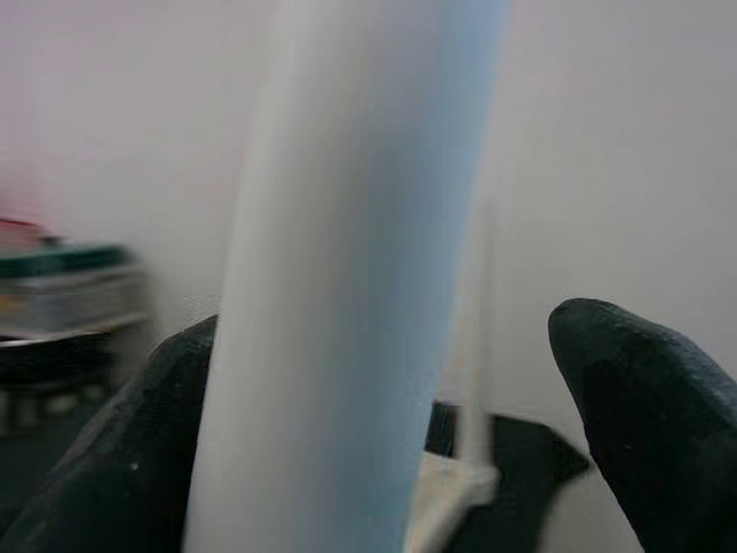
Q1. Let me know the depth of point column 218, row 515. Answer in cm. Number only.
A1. 6.3

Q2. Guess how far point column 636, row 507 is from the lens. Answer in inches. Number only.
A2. 2.7

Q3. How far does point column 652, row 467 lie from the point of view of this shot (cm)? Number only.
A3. 6.4

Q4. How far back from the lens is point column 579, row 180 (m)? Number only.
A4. 0.793

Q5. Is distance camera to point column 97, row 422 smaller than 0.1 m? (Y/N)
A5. Y

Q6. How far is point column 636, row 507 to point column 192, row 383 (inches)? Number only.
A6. 2.6

